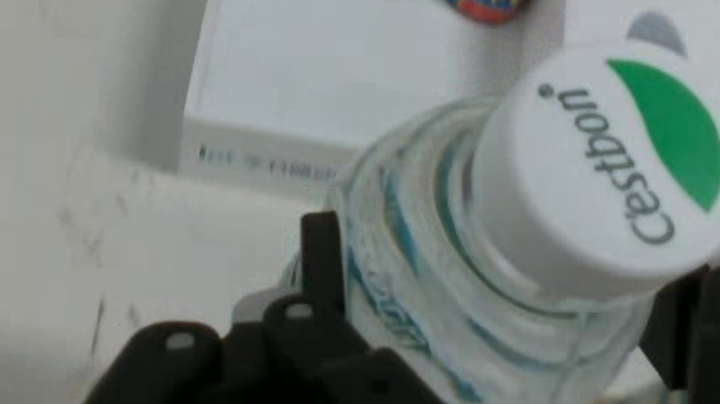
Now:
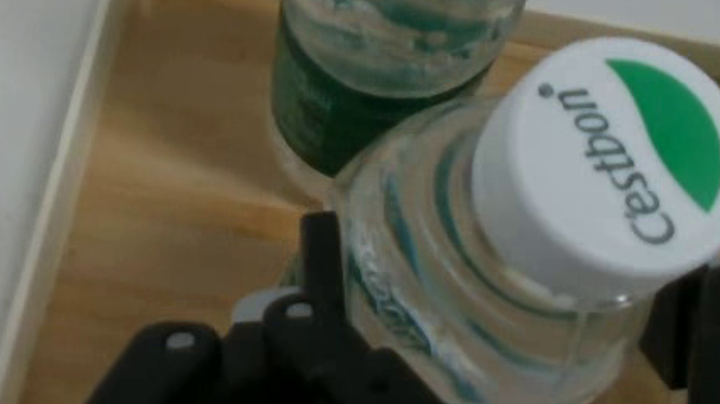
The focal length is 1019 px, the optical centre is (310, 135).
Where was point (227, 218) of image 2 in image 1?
out of view
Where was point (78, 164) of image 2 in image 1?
out of view
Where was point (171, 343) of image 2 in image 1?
on the gripper
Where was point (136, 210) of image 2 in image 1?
out of view
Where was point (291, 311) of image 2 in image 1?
on the gripper
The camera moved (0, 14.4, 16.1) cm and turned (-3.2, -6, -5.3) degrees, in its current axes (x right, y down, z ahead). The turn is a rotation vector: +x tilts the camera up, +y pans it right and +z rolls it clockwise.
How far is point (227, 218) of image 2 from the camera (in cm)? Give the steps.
In image 1: out of view, so can't triangulate
Estimated depth ≈ 33.9 cm
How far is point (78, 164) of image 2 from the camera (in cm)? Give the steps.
In image 1: out of view, so can't triangulate
Estimated depth ≈ 33.6 cm
